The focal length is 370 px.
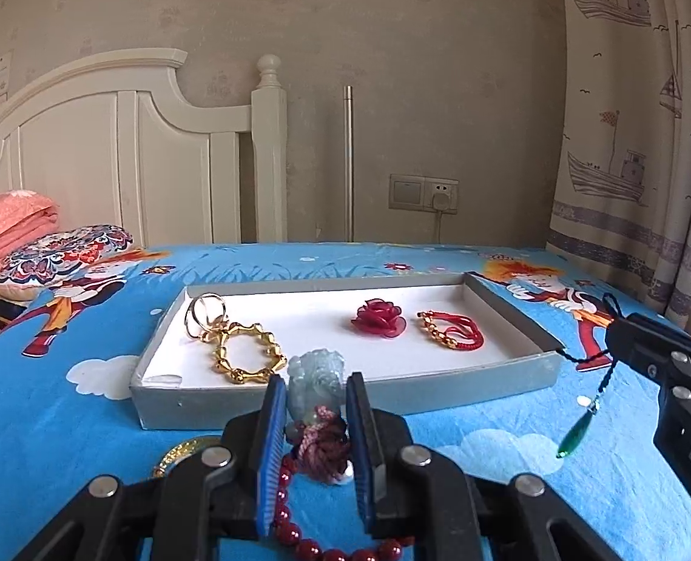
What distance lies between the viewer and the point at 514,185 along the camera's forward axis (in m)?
0.886

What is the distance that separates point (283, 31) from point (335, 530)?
104.7 centimetres

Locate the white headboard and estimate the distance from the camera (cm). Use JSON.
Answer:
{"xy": [136, 162], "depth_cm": 92.8}

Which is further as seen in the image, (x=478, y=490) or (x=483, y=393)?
(x=483, y=393)

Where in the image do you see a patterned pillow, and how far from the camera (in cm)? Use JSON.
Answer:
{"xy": [67, 253], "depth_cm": 61.9}

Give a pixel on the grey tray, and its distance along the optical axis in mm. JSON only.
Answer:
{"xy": [439, 392], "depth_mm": 220}

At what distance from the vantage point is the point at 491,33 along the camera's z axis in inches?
30.19

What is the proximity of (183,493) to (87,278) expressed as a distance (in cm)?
48.2

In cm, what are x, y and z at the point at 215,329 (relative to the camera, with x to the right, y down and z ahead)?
(-10.8, 4.1, 29.9)

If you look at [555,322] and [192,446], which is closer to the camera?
[192,446]

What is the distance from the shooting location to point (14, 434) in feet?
0.523

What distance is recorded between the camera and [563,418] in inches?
8.39

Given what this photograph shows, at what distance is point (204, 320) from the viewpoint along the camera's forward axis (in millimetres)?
318

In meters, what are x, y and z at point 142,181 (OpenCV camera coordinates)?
(-0.580, -0.293, 0.944)

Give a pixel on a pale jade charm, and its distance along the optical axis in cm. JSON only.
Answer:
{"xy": [316, 379], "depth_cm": 12.5}

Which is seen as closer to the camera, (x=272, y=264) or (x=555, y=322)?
(x=555, y=322)

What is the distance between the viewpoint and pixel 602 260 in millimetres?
580

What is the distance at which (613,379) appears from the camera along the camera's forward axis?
0.819 ft

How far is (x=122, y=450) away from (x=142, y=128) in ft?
3.296

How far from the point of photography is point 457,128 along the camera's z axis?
2.833 feet

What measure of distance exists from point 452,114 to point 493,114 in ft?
0.360
